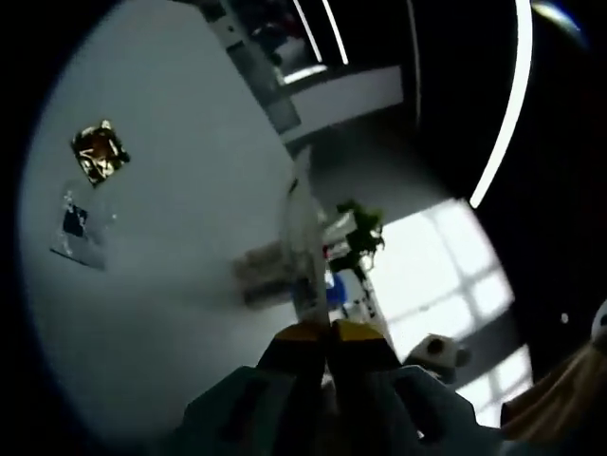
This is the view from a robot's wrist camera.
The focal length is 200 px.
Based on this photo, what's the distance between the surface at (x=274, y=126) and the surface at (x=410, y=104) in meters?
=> 2.26
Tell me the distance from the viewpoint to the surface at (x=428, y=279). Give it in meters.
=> 2.14
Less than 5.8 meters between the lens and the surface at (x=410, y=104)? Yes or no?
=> Yes
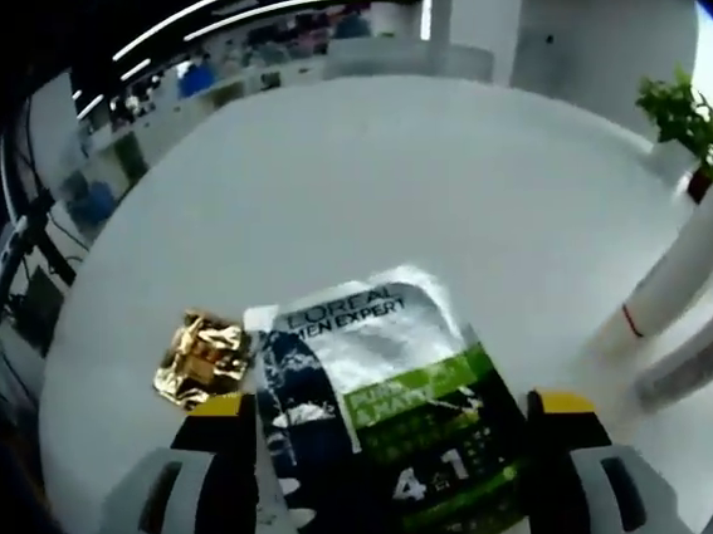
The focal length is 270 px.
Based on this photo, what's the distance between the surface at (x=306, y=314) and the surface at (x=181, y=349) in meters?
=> 0.09
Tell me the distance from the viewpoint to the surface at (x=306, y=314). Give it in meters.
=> 0.15
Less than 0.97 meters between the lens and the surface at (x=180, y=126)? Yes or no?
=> No
